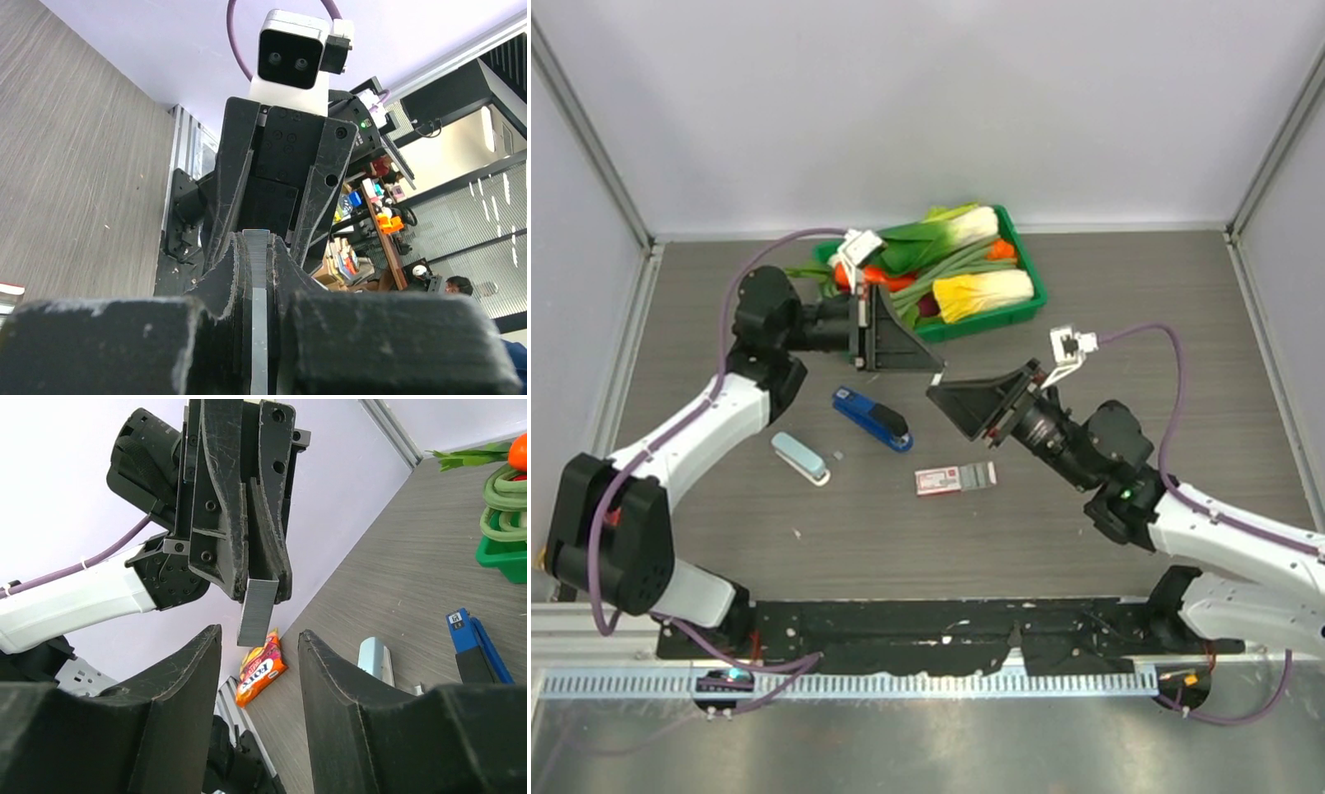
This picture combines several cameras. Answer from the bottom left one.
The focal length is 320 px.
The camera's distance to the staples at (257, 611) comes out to 5.4 inches.
